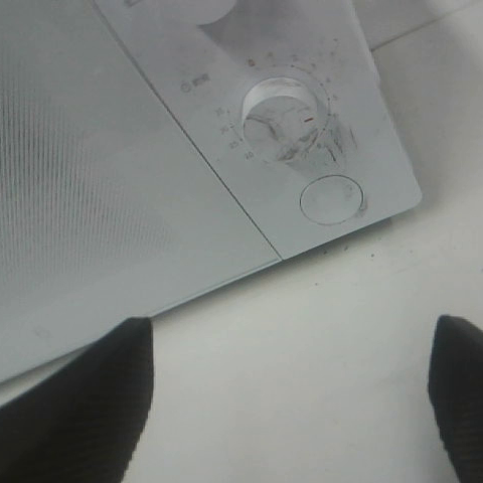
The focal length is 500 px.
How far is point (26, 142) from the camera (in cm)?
24.9
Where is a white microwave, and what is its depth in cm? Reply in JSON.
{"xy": [168, 148], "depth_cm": 25.5}
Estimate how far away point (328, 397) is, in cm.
25.4
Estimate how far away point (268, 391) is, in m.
0.275
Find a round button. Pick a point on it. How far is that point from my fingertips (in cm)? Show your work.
Where the fingertips would meet: pixel (293, 353), depth ≈ 12.0 cm
Round button: pixel (331, 198), depth ≈ 28.2 cm
Ahead = object depth − fingertip depth = 28.2 − 12.0 = 16.2 cm
Right of the fingertips ≈ 2.2 cm
Down from the fingertips ≈ -4.5 cm
Distance = √(ahead² + right² + down²) = √(16.2² + 2.2² + (-4.5)²) = 17.0 cm
